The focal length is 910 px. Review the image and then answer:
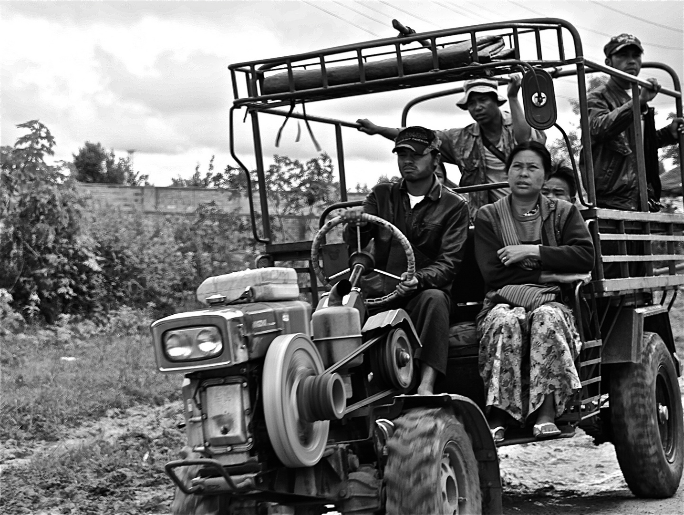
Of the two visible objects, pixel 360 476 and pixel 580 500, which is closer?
pixel 360 476

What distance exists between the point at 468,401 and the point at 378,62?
2.12 metres

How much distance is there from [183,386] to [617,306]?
3.23 metres

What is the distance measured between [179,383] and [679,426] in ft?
15.9

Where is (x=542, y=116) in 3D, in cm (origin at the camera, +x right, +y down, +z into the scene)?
(106, -75, 481)

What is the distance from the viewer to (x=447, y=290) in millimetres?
5070

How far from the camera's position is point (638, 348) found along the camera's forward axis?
5.73 metres

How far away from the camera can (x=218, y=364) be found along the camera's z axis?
11.5ft

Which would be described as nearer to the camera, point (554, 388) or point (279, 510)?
point (279, 510)

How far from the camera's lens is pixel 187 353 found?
353 cm

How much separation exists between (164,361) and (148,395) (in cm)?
509

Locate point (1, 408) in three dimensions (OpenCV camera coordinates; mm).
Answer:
(-2756, 1225, 7340)

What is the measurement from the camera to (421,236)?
5.28m

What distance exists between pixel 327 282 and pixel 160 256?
9189 millimetres

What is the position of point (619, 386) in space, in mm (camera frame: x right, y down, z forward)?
(1752, 816, 5723)

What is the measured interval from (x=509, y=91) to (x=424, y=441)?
2478 mm

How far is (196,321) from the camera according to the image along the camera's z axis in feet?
11.6

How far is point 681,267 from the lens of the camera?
7492 millimetres

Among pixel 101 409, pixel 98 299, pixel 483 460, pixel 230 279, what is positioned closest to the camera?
pixel 230 279

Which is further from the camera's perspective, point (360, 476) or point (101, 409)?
point (101, 409)

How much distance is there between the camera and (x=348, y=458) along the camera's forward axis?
4.20 metres

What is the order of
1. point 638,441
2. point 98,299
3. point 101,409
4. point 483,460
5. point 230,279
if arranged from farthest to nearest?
point 98,299
point 101,409
point 638,441
point 483,460
point 230,279

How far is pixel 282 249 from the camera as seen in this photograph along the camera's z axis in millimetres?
6094
